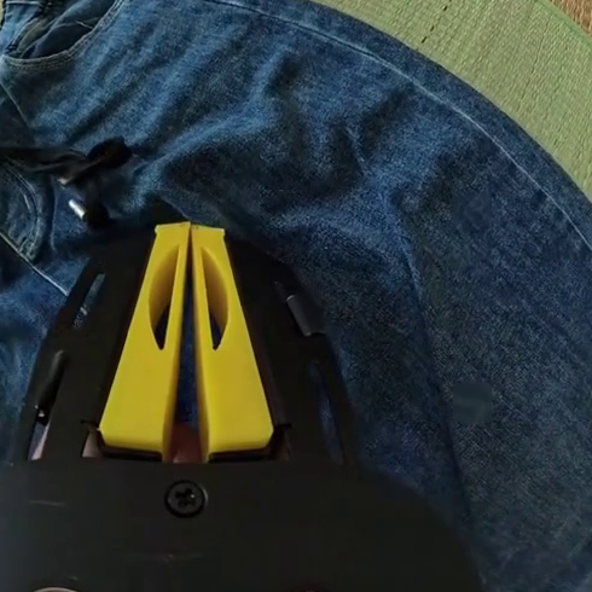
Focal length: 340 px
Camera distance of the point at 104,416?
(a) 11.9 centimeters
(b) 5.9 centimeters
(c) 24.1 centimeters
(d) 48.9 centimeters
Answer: b
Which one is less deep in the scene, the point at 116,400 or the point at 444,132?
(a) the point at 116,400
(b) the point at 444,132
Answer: a
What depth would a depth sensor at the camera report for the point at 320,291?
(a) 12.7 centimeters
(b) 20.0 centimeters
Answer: b
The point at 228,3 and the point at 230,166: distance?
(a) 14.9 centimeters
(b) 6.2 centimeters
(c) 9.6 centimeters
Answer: a
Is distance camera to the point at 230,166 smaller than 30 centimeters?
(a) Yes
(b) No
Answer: a
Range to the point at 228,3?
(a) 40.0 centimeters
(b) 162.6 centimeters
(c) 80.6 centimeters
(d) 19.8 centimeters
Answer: d
